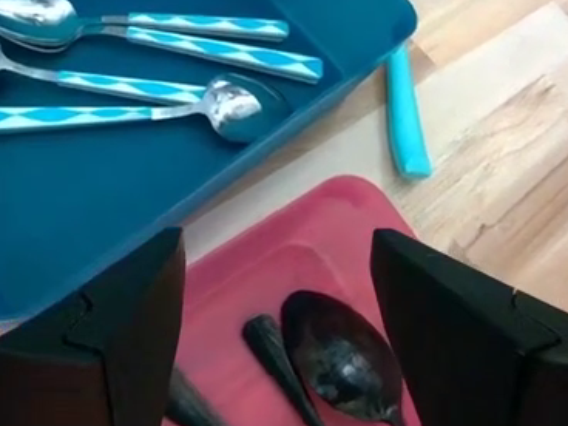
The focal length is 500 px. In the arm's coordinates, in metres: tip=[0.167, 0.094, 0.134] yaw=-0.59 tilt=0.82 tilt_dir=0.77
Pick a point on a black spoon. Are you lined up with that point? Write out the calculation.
Black spoon: at (343, 358)
Where the gripper would land if lowered vertically: (188, 336)
Gap right in the picture ≈ 0.073 m
Gap up in the picture ≈ -0.010 m
Picture right, in the arm's axes = (cos(yaw), sin(yaw)) = (cos(-0.59), sin(-0.59)) = (0.831, -0.556)
Picture up, in the arm's axes = (-sin(yaw), cos(yaw)) = (0.556, 0.831)
Move = gap right × picture right + gap up × picture up = 0.073 × (0.831, -0.556) + (-0.010) × (0.556, 0.831) = (0.055, -0.049) m
New position = tip + move = (0.167, 0.094) + (0.055, -0.049) = (0.222, 0.045) m
Distance to move = √(0.055² + (-0.049)²) = 0.074 m
Lined up (within 0.02 m)? 0.074 ≥ 0.02, so no
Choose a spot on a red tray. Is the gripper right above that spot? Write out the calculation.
Red tray: at (301, 250)
Where the gripper would land if lowered vertically: (188, 336)
Gap right in the picture ≈ 0.060 m
Gap up in the picture ≈ 0.046 m
Picture right, in the arm's axes = (cos(yaw), sin(yaw)) = (cos(-0.59), sin(-0.59)) = (0.831, -0.556)
Picture up, in the arm's axes = (-sin(yaw), cos(yaw)) = (0.556, 0.831)
Move = gap right × picture right + gap up × picture up = 0.060 × (0.831, -0.556) + 0.046 × (0.556, 0.831) = (0.075, 0.005) m
New position = tip + move = (0.167, 0.094) + (0.075, 0.005) = (0.242, 0.099) m
Distance to move = √(0.075² + 0.005²) = 0.075 m
Lined up (within 0.02 m)? 0.075 ≥ 0.02, so no
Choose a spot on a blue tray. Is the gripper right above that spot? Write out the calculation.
Blue tray: at (28, 210)
Where the gripper would land if lowered vertically: (188, 336)
Gap right in the picture ≈ -0.082 m
Gap up in the picture ≈ 0.058 m
Picture right, in the arm's axes = (cos(yaw), sin(yaw)) = (cos(-0.59), sin(-0.59)) = (0.831, -0.556)
Picture up, in the arm's axes = (-sin(yaw), cos(yaw)) = (0.556, 0.831)
Move = gap right × picture right + gap up × picture up = -0.082 × (0.831, -0.556) + 0.058 × (0.556, 0.831) = (-0.036, 0.094) m
New position = tip + move = (0.167, 0.094) + (-0.036, 0.094) = (0.131, 0.188) m
Distance to move = √((-0.036)² + 0.094²) = 0.101 m
Lined up (within 0.02 m)? 0.101 ≥ 0.02, so no
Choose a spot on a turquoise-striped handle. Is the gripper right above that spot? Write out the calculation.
Turquoise-striped handle: at (287, 65)
Where the gripper would land if lowered vertically: (188, 336)
Gap right in the picture ≈ 0.053 m
Gap up in the picture ≈ 0.157 m
Picture right, in the arm's axes = (cos(yaw), sin(yaw)) = (cos(-0.59), sin(-0.59)) = (0.831, -0.556)
Picture up, in the arm's axes = (-sin(yaw), cos(yaw)) = (0.556, 0.831)
Move = gap right × picture right + gap up × picture up = 0.053 × (0.831, -0.556) + 0.157 × (0.556, 0.831) = (0.131, 0.101) m
New position = tip + move = (0.167, 0.094) + (0.131, 0.101) = (0.298, 0.195) m
Distance to move = √(0.131² + 0.101²) = 0.165 m
Lined up (within 0.02 m)? 0.165 ≥ 0.02, so no
